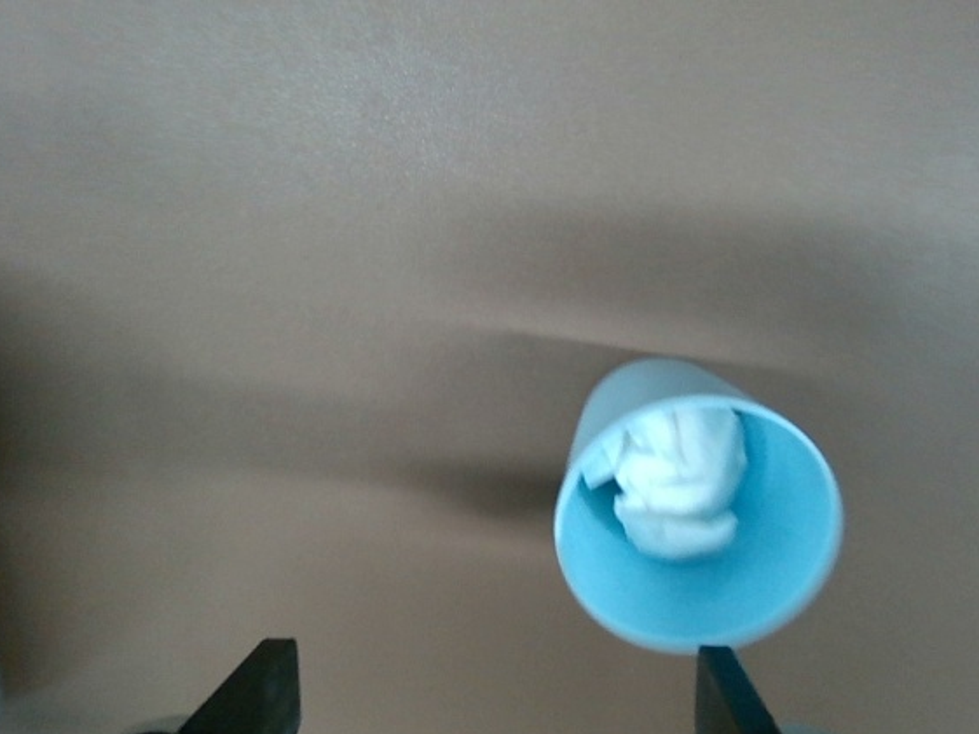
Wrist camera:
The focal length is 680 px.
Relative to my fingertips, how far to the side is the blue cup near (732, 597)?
7.0 centimeters right.

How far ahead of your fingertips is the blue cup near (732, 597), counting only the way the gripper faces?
~4.7 centimeters.

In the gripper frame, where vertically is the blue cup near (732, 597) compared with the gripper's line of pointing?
0.5 centimeters up.

